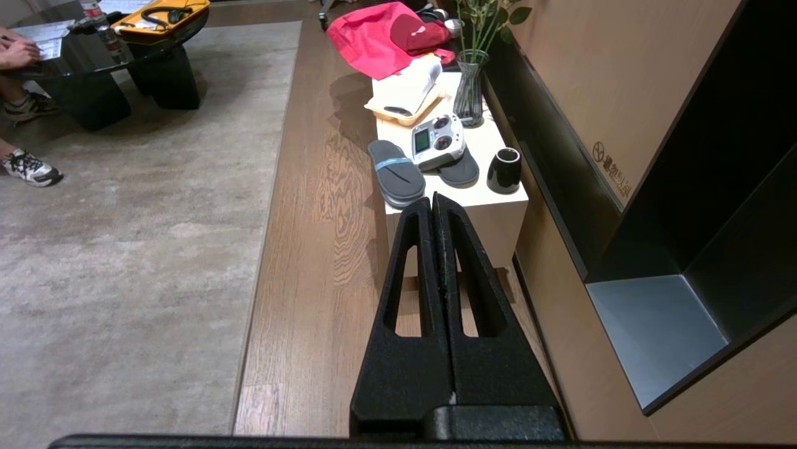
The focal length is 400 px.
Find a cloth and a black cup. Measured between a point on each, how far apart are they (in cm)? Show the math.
Cloth: pixel (358, 32), depth ≈ 162.3 cm
Black cup: pixel (505, 166), depth ≈ 105.2 cm
Difference in the image plane ≈ 75.5 cm
Depth difference = 162.3 − 105.2 = 57.1 cm
Distance = √(difference in the image plane² + depth difference²) = √(75.5² + 57.1²) = 94.7 cm
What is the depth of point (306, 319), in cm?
128.6
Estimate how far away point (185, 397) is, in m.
1.127
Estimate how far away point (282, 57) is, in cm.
256.4
